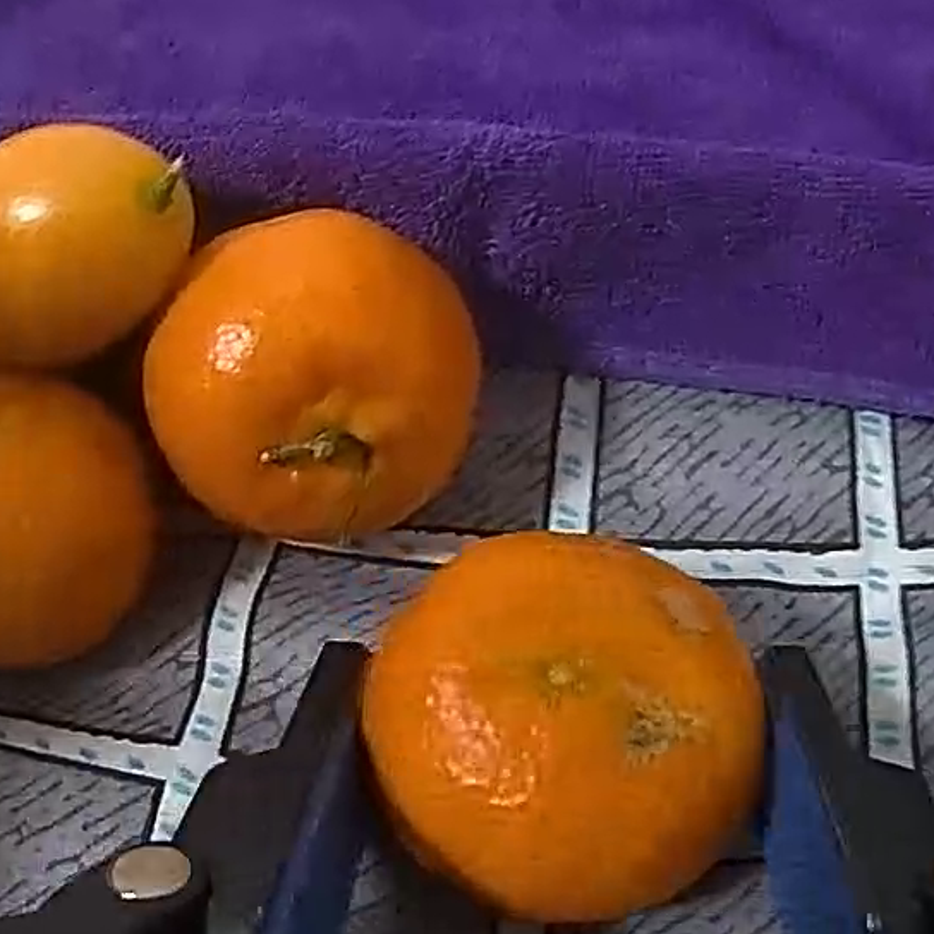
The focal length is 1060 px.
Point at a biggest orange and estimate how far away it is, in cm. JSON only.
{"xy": [558, 697], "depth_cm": 9.4}
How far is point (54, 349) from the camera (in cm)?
12.1
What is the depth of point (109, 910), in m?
0.068
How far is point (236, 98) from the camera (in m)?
0.203
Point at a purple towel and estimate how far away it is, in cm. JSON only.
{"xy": [910, 93], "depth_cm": 18.9}
